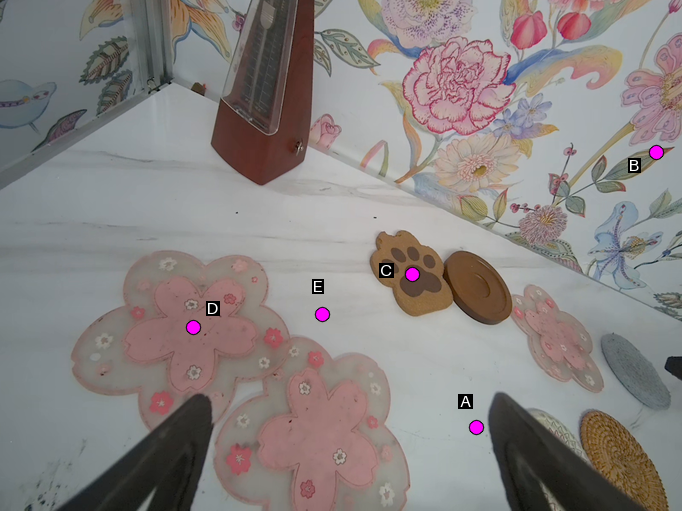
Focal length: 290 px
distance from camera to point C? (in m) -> 0.377
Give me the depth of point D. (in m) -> 0.253
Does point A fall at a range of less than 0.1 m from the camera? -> no
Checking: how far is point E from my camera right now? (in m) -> 0.304
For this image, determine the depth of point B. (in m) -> 0.433
